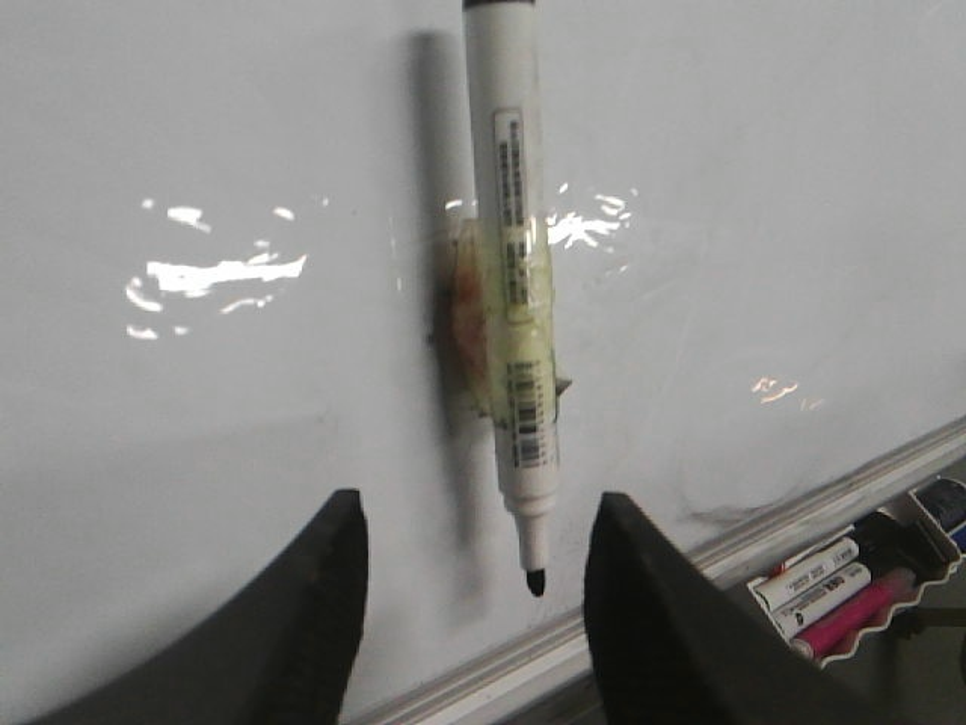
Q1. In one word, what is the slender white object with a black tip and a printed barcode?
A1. Marker

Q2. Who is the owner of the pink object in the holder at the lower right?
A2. The photo does not show who owns the pink object.

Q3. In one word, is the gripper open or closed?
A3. Open

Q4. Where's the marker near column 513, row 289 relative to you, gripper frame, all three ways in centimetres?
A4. 0.8 right, then 2.3 up, then 6.0 forward

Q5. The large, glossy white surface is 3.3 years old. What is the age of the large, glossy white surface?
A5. The large, glossy white surface is 3.3 years old.

